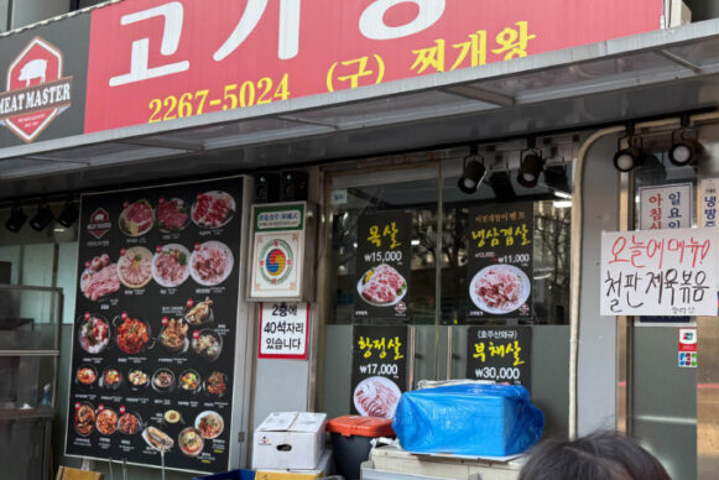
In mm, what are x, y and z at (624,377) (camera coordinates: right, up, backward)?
(1766, -920, -5414)

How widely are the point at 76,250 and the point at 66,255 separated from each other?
182 mm

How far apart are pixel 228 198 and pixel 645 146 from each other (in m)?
4.02

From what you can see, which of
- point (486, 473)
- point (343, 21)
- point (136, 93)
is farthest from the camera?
point (136, 93)

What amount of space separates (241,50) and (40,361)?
14.9ft

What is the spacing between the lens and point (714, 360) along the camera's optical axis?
5053mm

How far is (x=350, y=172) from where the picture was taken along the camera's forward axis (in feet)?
24.0

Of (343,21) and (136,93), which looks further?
(136,93)

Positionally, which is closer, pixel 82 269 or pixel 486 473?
pixel 486 473

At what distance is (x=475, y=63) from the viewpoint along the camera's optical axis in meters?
5.76

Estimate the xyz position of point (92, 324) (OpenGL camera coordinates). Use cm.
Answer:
(-274, -89, -904)

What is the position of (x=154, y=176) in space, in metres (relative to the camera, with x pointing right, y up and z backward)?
(-1.93, 0.60, -8.34)

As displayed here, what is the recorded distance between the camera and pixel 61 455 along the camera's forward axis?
955cm

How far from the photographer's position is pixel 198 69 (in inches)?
297

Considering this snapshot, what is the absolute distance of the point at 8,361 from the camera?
9188mm

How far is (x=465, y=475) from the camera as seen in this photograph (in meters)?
5.45

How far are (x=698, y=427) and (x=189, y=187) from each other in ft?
17.2

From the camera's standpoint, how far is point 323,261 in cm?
742

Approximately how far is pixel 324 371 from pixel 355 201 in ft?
4.94

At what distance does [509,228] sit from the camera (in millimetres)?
6299

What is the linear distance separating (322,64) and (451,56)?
1.21 meters

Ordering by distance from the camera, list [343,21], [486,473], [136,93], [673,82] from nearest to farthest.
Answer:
1. [673,82]
2. [486,473]
3. [343,21]
4. [136,93]

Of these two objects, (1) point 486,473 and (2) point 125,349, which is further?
(2) point 125,349
